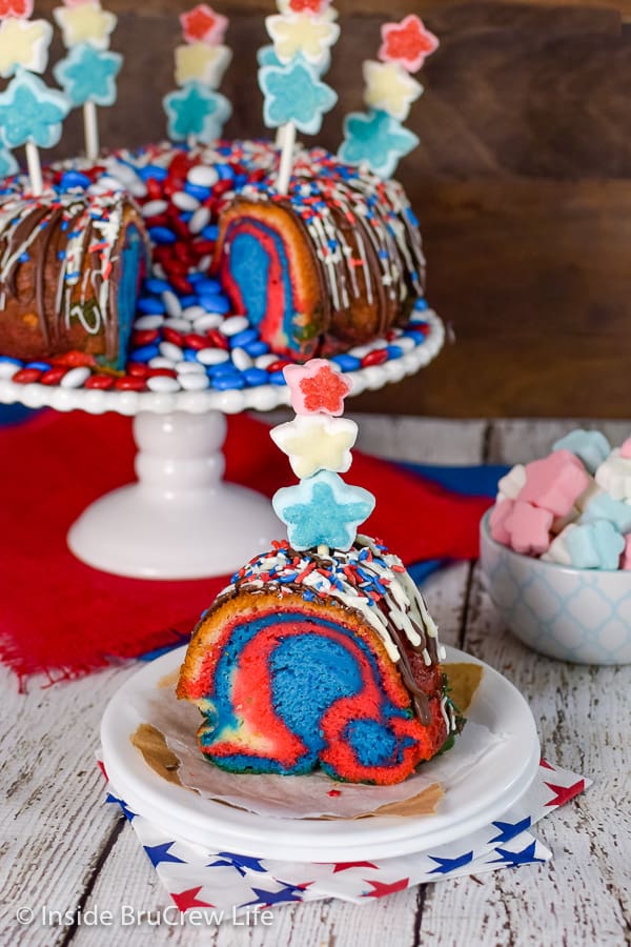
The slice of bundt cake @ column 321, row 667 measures 0.10 metres across.
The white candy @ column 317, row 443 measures 0.03 metres across.
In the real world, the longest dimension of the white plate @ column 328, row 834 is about 0.15 metres.
